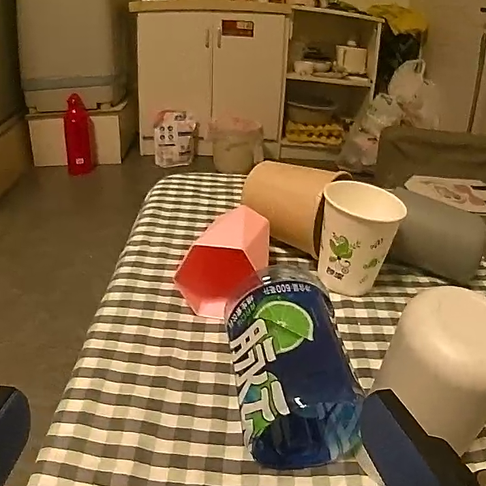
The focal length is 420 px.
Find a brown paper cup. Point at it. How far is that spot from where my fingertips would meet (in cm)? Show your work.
Where the fingertips would meet: at (193, 383), depth ≈ 13.1 cm
Brown paper cup: at (286, 193), depth ≈ 37.3 cm
Forward = object depth - fingertip depth = 37.3 - 13.1 = 24.2 cm
Right of the fingertips ≈ 8.5 cm
Down from the fingertips ≈ -10.8 cm
Total distance = sqrt(forward^2 + right^2 + down^2) = sqrt(24.2^2 + 8.5^2 + (-10.8)^2) = 27.8 cm
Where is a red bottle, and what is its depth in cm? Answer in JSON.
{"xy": [78, 126], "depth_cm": 183.1}
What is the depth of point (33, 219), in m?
1.549
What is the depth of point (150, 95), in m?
1.950
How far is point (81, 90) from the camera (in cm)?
184.7
